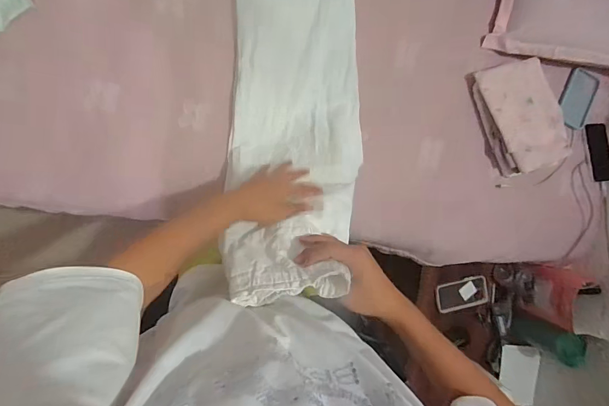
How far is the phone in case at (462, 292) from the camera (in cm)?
96.9
